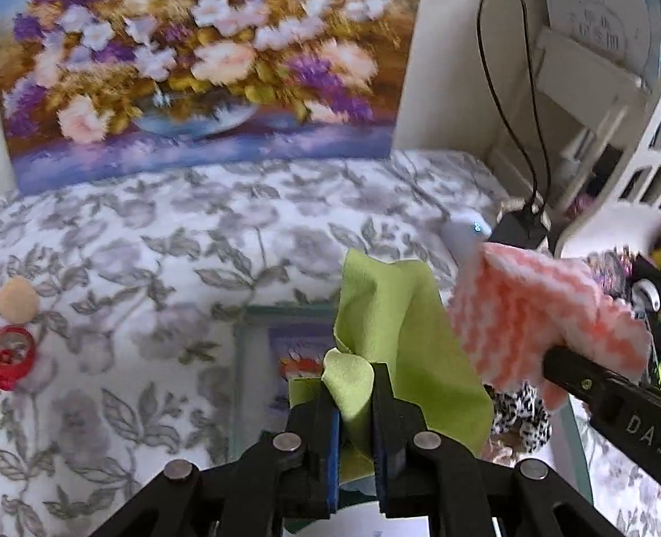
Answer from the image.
How far away does the spot at (503, 19) sit from the point where this was shot (millimetres)? Just the number. 418
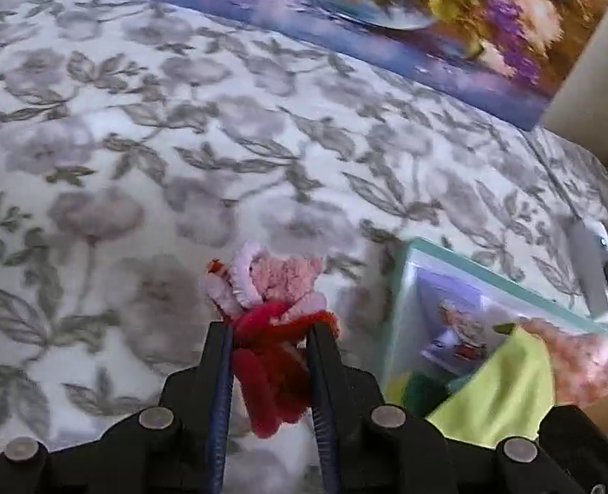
How far away does the spot at (152, 485) sit from the point where this was shot (millimetres)? Just the number. 65
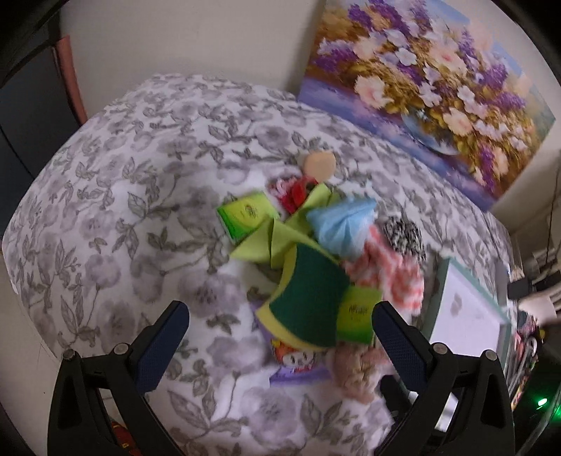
How far away does the spot at (319, 115) sit from the point where this was shot (millimetres)? Just the number. 404
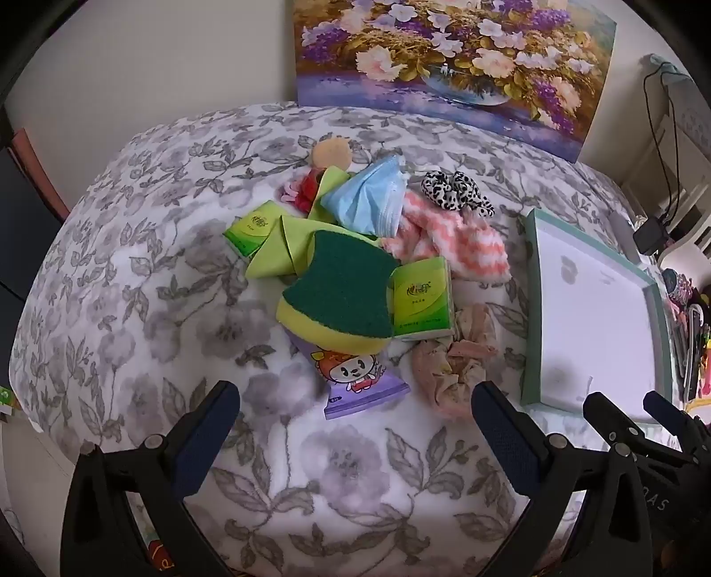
How far away does the spot at (463, 171) sit from the point where this was shot (millimetres)? Just the number. 324
